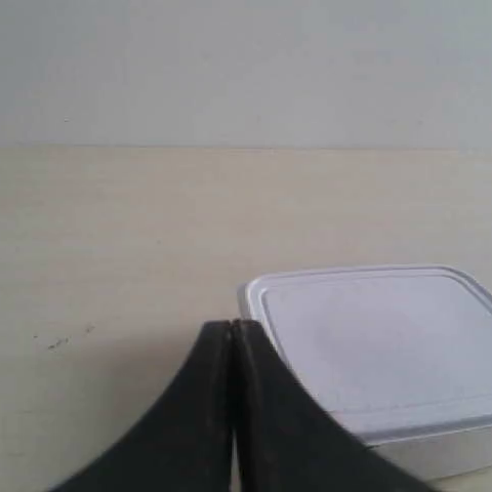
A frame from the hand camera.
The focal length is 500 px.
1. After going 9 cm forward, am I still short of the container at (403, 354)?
yep
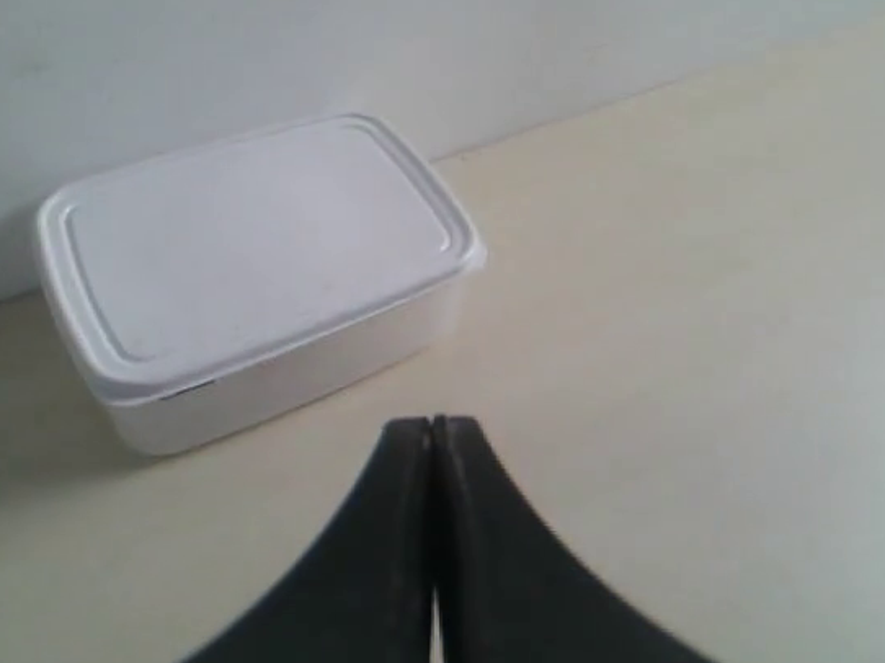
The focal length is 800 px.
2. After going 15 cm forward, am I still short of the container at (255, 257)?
yep
